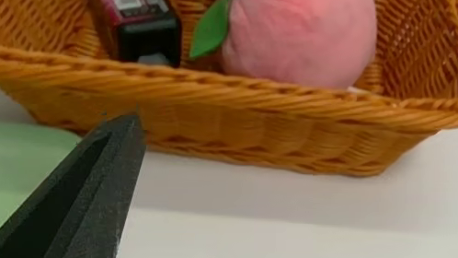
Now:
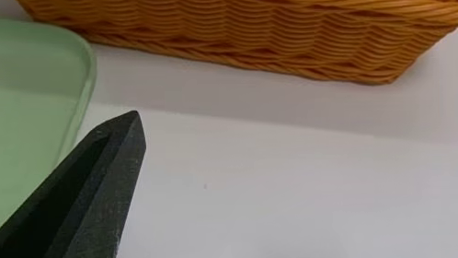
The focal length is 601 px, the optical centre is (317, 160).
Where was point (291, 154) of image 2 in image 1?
[284, 250]
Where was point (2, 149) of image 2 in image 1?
hidden
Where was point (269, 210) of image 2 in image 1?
out of view
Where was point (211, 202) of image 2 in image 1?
out of view
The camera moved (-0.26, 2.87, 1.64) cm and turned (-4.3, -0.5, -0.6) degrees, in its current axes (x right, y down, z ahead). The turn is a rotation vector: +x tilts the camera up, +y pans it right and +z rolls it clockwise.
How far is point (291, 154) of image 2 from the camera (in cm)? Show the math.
Match in image 1: (284, 250)
Lens distortion: small
Corrected for the turn = (284, 250) rotated by (4.3, 0.5, 0.6) degrees = (289, 204)
Shift in y = 204 - 154 = 50 px
Pixels from centre = 204 - 160 = 44 px
Depth = (focal length * move down - pixels from centre * move ahead) / shift = (601 * 2.87 - 44 * 1.64) / 50 = (1724.87 - 72.16) / 50 = 1652.71 / 50 = 33.1 cm
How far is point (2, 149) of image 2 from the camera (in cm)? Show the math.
Match in image 1: hidden, so can't triangulate
Estimated depth: about 29.8 cm
